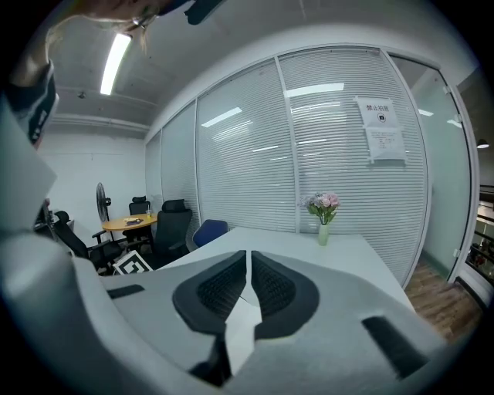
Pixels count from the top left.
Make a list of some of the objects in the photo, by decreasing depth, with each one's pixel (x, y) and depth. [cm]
1. black office chair: [172, 227], 126.2 cm
2. blue chair: [211, 230], 106.3 cm

